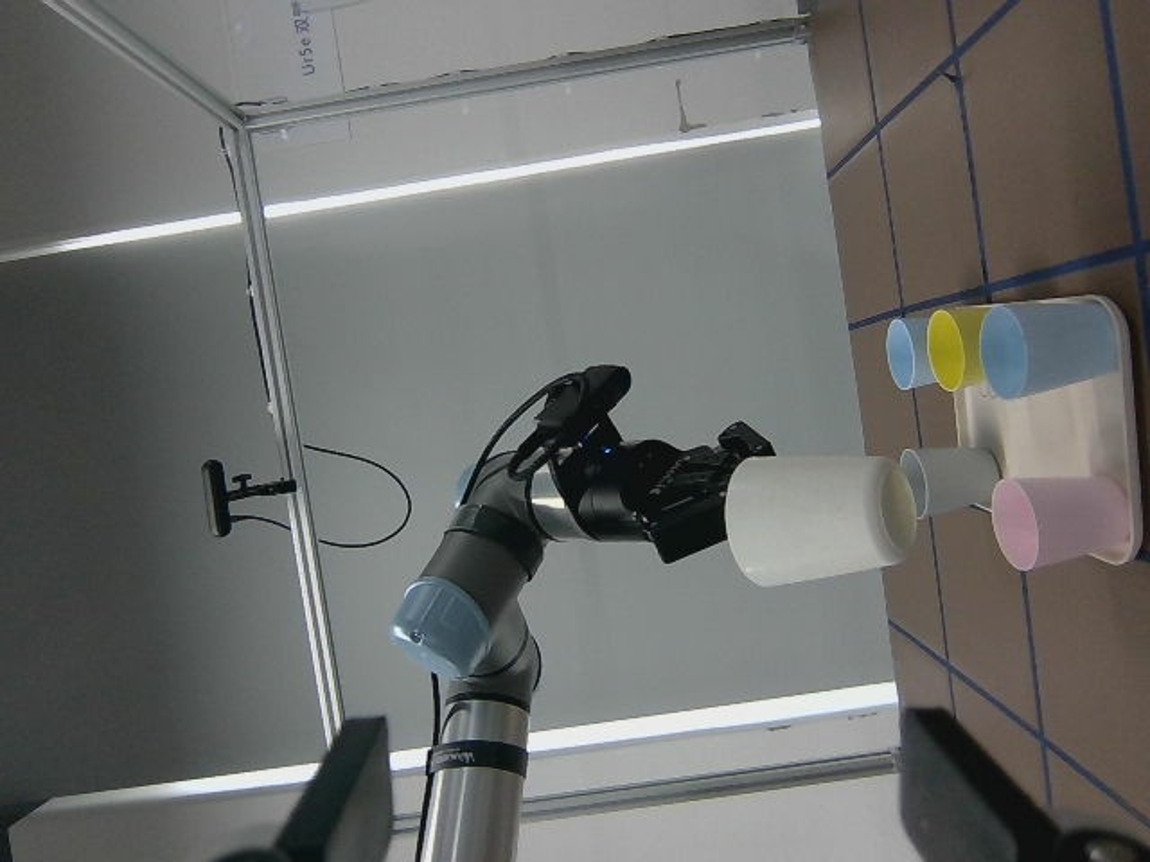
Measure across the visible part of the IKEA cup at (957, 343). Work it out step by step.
Real size ≈ 7.7 cm
Endpoints: (957, 307), (957, 388)
Size in the image = 388 - 307 = 81 px
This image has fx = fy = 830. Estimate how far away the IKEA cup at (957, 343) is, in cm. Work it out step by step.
Distance = focal length * real size / size in the image = 830 * 7.7 / 81 = 78.9 cm
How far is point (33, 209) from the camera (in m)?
2.323
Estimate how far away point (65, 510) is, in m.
2.407
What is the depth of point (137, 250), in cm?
232.4
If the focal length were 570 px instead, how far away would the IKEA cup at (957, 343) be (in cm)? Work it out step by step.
Distance = focal length * real size / size in the image = 570 * 7.7 / 81 = 54.2 cm
